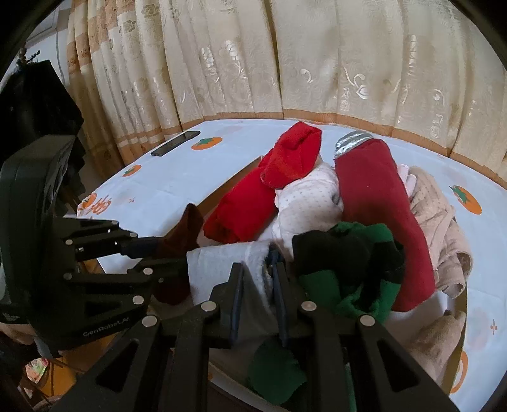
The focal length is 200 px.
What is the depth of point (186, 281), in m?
0.155
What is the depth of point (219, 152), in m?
0.409
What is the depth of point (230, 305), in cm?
7.7
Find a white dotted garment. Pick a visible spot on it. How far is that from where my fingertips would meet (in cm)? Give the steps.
Where the fingertips would meet: at (257, 272), depth ≈ 12.9 cm
White dotted garment: at (310, 203), depth ≈ 15.5 cm
Forward = object depth − fingertip depth = 15.5 − 12.9 = 2.6 cm
Right of the fingertips ≈ 4.3 cm
Down from the fingertips ≈ -4.8 cm
Total distance = √(forward² + right² + down²) = √(2.6² + 4.3² + (-4.8)²) = 6.9 cm
